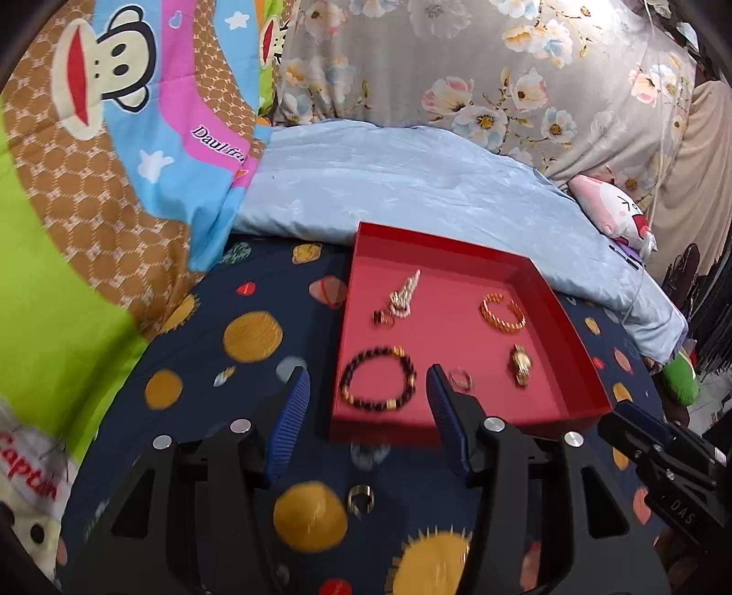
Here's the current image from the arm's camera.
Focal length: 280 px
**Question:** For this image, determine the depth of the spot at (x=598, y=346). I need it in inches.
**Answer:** 12.0

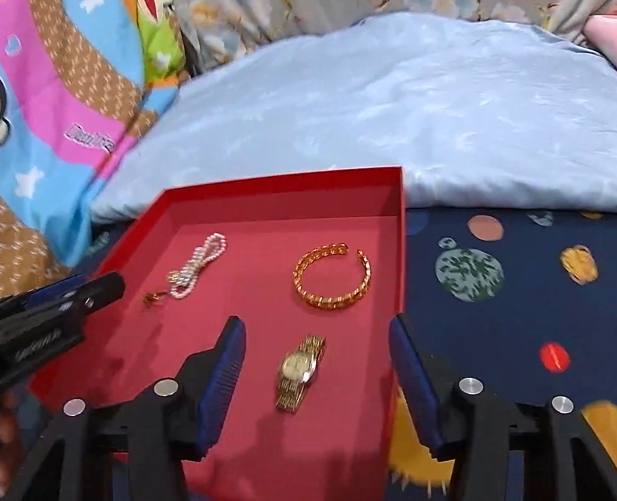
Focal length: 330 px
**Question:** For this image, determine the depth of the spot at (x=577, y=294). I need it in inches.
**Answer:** 6.9

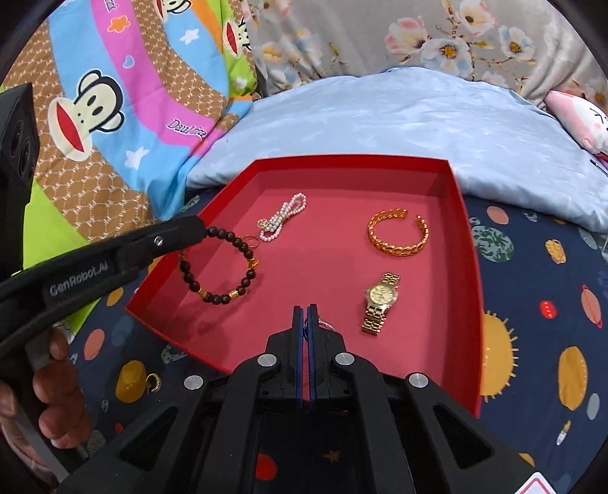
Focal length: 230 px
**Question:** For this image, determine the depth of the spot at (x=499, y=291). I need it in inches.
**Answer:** 5.6

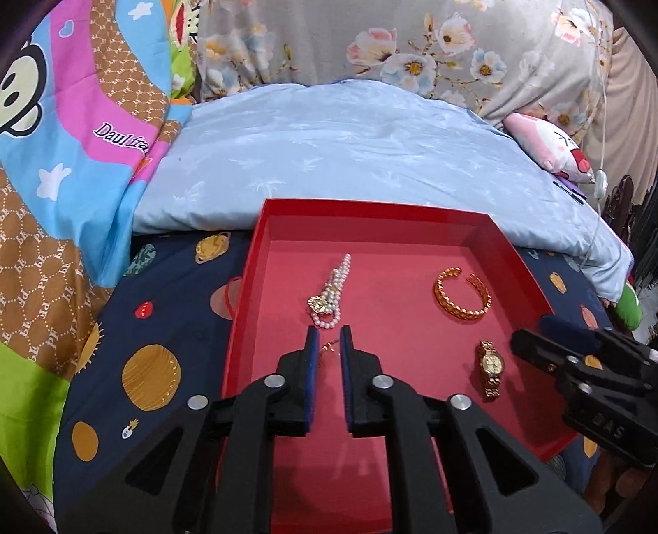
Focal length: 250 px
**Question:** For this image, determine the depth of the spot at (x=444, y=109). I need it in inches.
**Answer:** 29.4

